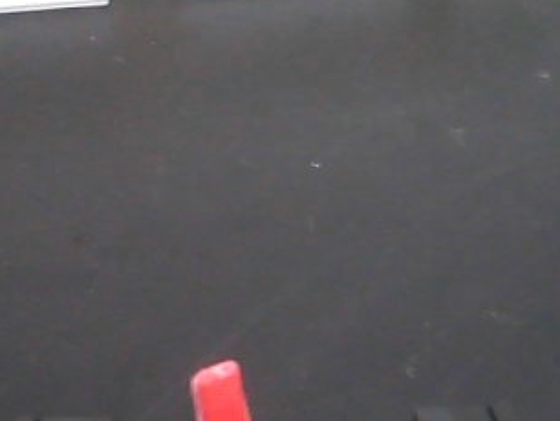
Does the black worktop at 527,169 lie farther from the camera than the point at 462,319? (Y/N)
Y.

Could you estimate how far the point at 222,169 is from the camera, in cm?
Approximately 34.1 cm.

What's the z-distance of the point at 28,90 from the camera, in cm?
Roughly 36.4 cm.

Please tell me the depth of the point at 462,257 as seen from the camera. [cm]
That's 31.9 cm.

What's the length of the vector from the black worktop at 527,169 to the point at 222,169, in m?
Approximately 0.124 m.

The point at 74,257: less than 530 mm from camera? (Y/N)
Y.

